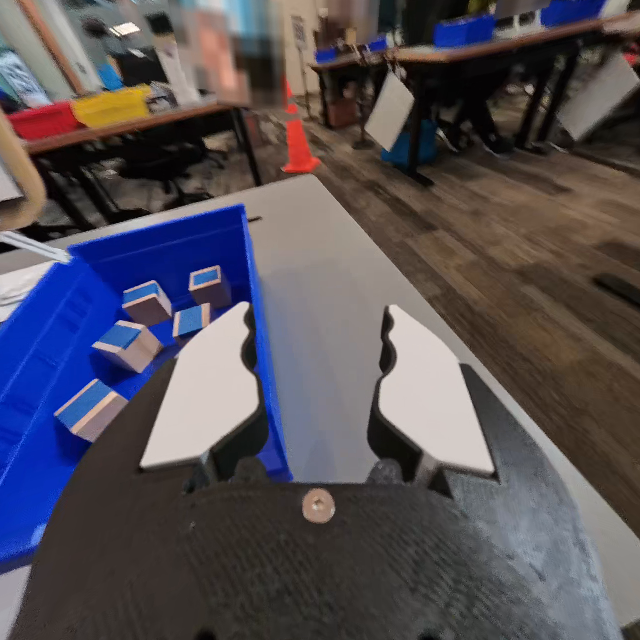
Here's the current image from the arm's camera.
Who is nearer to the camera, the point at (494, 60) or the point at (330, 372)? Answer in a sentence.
Looking at the point at (494, 60) and the point at (330, 372), what sits nearer the lens is the point at (330, 372).
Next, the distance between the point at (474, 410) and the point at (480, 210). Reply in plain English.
Straight-line distance, the point at (474, 410) to the point at (480, 210): 2074 millimeters.
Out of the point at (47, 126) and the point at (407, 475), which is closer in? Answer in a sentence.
Weighing the point at (47, 126) against the point at (407, 475) for camera distance, the nearer is the point at (407, 475).
